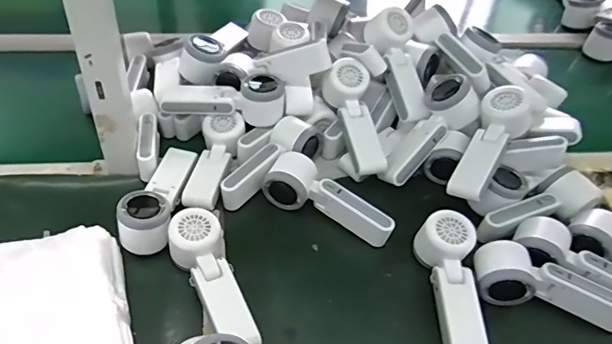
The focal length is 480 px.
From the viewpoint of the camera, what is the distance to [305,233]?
60.9 cm

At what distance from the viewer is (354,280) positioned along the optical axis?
0.566 meters

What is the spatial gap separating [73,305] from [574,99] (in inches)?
39.37

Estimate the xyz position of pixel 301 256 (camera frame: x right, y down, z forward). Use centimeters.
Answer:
(-0.7, 10.3, 58.2)

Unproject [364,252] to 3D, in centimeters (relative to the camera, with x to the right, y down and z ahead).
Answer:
(7.1, 10.0, 59.8)

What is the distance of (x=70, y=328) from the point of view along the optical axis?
42.9cm

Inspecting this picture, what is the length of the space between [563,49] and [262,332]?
84.7 centimetres

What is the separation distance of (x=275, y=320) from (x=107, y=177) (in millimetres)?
291

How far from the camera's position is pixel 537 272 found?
0.556 meters

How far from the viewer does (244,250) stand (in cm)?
56.7

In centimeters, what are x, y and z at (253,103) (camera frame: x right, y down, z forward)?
(-7.3, -9.2, 65.8)

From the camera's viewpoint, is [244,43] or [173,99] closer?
[173,99]

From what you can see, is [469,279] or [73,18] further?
[469,279]

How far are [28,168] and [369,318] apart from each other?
18.48 inches

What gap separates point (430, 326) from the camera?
1.734ft

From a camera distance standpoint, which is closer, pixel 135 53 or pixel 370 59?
pixel 370 59

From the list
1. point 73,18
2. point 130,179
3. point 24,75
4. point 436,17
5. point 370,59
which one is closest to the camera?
point 73,18

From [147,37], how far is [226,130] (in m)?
0.272

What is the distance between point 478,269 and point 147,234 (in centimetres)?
37.3

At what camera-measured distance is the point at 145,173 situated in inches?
23.47

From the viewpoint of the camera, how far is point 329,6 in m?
0.775

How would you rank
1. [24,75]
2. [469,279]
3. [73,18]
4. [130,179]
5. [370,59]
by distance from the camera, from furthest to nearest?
[24,75] → [370,59] → [130,179] → [469,279] → [73,18]

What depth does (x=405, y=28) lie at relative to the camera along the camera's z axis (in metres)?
0.701
